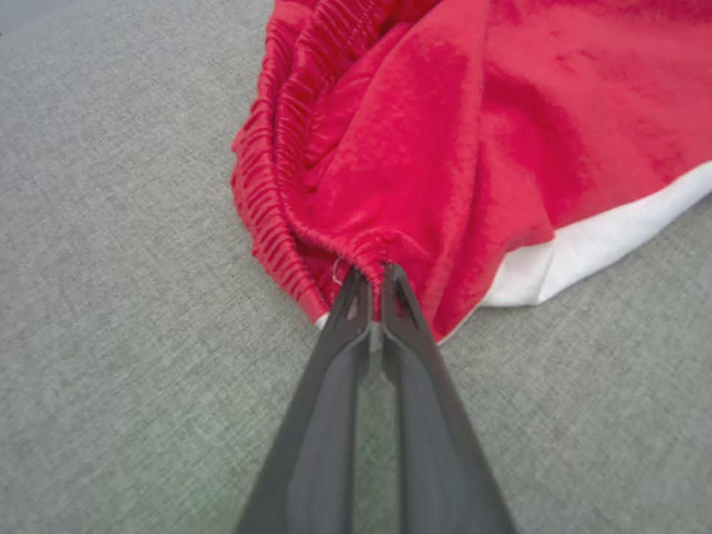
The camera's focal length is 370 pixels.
- farthest of the surface at x=381, y=433 and the surface at x=314, y=42: The surface at x=314, y=42
- the surface at x=567, y=455 distance from lens: 94 mm
- sensor-to-fabric at x=372, y=270 distance: 97 mm
- the fabric at x=372, y=270 distance from the surface at x=82, y=340: 86 mm
- camera depth of the surface at x=467, y=76: 107 mm
- the surface at x=460, y=248 distance from viewpoint: 103 mm
- camera depth of the surface at x=63, y=464: 91 mm
- viewer distance to the surface at x=82, y=340: 105 mm
